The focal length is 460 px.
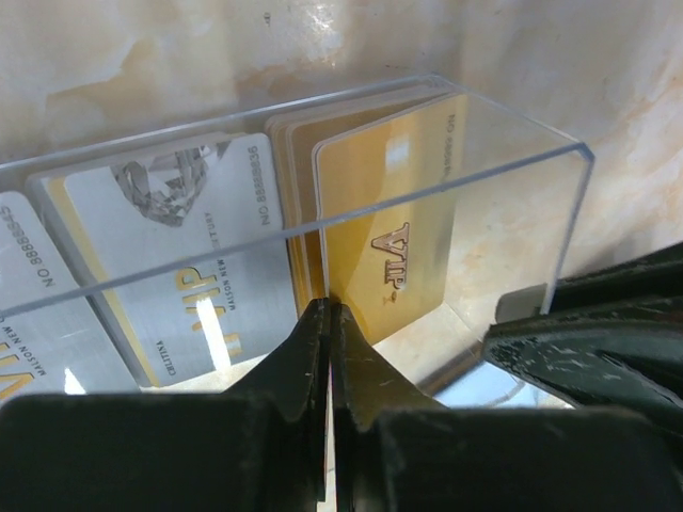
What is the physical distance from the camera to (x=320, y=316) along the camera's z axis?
126mm

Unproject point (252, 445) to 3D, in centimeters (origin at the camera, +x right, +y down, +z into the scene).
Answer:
(-0.6, 1.3, 3.1)

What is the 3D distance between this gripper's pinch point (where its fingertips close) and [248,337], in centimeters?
3.8

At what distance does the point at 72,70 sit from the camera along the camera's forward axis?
0.109 meters

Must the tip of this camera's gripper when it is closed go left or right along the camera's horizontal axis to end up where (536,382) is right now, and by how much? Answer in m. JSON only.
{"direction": "right", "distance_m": 0.065}

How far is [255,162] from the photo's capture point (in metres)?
0.131

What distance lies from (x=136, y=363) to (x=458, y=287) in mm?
141

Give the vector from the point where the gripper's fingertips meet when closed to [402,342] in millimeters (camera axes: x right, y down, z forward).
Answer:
(34, 23, 76)

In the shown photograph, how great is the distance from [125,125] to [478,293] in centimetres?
17.0

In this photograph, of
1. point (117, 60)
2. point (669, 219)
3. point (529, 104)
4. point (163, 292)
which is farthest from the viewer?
point (669, 219)

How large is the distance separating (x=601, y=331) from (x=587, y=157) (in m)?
0.109

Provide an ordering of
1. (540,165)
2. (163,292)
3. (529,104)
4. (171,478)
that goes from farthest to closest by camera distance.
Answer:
(540,165)
(529,104)
(163,292)
(171,478)

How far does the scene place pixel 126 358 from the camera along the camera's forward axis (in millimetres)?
153

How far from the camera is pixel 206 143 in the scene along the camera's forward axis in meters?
0.124

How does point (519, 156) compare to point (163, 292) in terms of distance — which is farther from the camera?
point (519, 156)

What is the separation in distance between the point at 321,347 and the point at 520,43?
0.122 m

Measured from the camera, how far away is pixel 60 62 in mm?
107

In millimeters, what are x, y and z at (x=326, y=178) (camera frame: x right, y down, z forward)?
(-5, -22, 134)

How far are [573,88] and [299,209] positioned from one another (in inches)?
4.51

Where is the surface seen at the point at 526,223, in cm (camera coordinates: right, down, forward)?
(8.3, -1.5, 20.8)

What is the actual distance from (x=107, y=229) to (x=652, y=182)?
242 millimetres

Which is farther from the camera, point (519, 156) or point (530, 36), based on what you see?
point (519, 156)

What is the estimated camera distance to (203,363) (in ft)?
0.554

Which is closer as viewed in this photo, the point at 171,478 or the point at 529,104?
the point at 171,478

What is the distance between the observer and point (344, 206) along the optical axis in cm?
13.8

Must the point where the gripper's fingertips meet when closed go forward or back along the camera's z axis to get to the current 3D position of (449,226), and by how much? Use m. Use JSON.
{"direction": "forward", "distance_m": 0.019}

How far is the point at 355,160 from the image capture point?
13.4cm
